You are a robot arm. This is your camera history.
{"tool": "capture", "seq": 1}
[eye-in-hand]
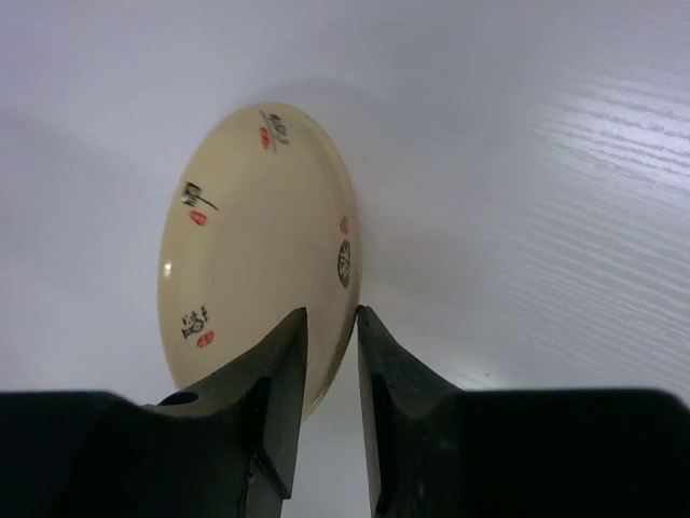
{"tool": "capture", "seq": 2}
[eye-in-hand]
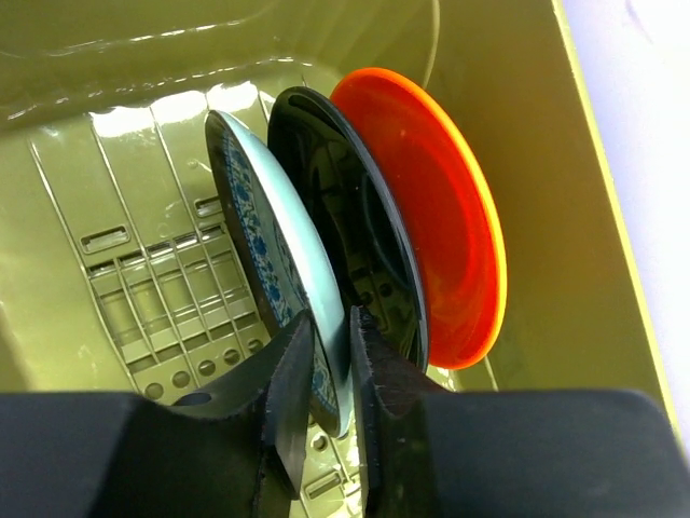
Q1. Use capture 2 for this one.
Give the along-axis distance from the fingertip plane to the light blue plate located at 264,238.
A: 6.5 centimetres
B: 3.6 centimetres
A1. A

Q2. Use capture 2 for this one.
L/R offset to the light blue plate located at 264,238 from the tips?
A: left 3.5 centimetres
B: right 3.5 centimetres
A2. A

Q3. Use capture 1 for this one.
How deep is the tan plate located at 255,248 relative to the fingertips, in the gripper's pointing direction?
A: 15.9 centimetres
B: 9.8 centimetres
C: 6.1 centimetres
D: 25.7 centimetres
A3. C

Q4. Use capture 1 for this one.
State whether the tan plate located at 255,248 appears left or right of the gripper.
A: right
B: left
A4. B

